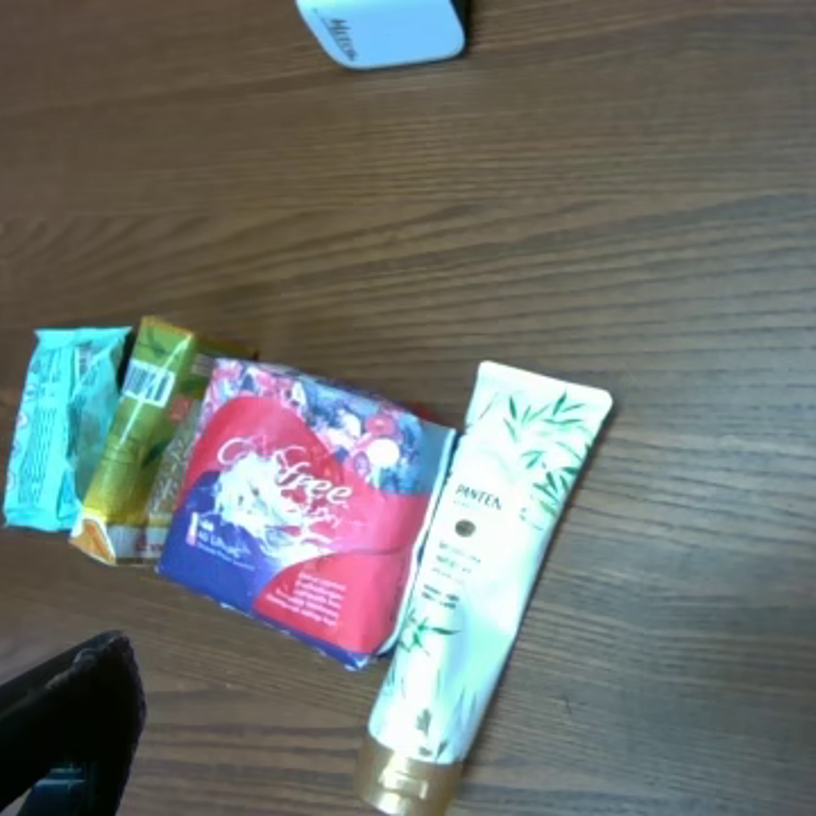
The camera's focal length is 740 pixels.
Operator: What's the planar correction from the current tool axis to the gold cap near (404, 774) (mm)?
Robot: It's 39 mm left and 210 mm down.
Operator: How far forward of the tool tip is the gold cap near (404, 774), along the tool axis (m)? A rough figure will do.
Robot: 0.15 m ahead.
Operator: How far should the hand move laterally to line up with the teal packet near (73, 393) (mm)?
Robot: My estimate is 259 mm left.
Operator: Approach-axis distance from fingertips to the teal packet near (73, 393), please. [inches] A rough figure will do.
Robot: It's 13 in.
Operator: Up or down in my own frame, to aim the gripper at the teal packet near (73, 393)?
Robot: Move down.
